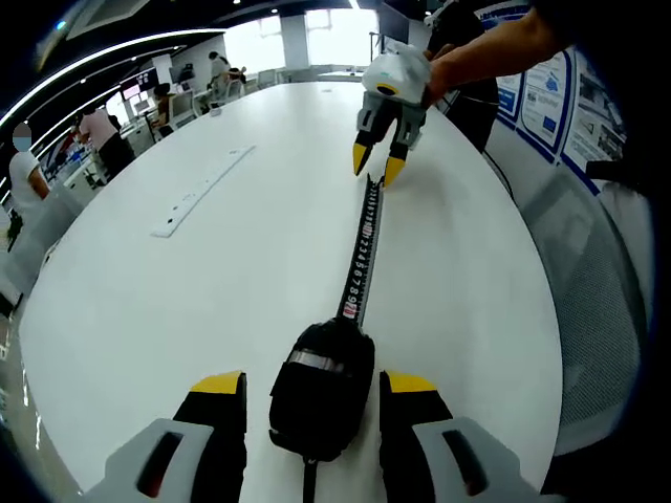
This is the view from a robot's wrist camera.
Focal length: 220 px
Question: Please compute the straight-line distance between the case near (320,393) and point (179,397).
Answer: 6.1 inches or so.

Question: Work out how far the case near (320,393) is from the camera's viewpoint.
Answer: Looks like 3.6 inches.

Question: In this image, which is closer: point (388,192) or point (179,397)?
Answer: It's point (179,397).

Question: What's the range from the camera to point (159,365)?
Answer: It's about 6.4 inches away.

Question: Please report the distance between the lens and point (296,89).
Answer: Its depth is about 41.0 inches.

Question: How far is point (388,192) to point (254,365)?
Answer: Just about 11.2 inches.

